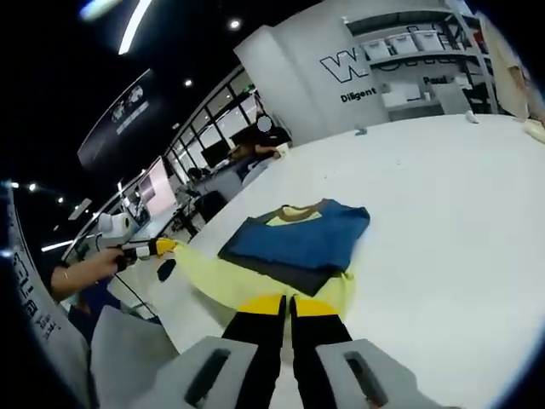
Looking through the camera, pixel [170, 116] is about 357.7 cm away.
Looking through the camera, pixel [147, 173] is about 74.0 cm away.
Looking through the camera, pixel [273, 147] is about 209.6 cm away.
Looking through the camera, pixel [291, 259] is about 30.8 cm away.
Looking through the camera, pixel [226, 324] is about 25.6 cm away.
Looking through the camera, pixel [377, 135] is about 67.2 cm away.
